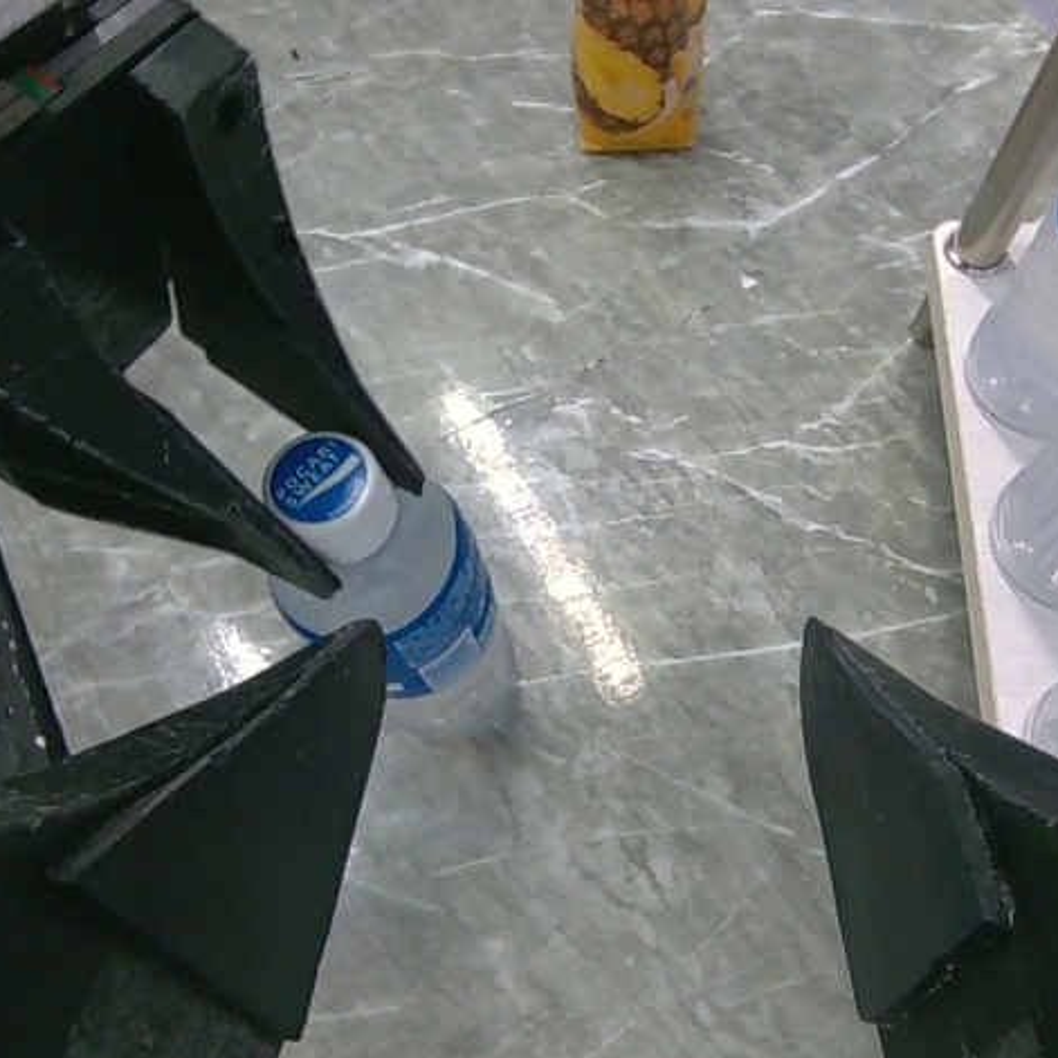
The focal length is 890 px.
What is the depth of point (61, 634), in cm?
42.2
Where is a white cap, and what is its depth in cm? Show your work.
Location: (324, 484)
Edge pixels: (286, 445), (383, 542)
Span in pixels = sqrt((383 - 286)^2 + (542 - 445)^2) = 137 px
True span ≈ 3.5 cm
Depth = focal length * true span / span in pixels = 890 * 3.5 / 137 = 22.7 cm
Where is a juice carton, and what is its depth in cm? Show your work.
Location: (634, 46)
Edge pixels: (573, 76), (699, 76)
Span in pixels = 699 - 573 = 126 px
True span ≈ 7.1 cm
Depth = focal length * true span / span in pixels = 890 * 7.1 / 126 = 50.2 cm
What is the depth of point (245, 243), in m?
0.19
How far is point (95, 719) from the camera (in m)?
0.41
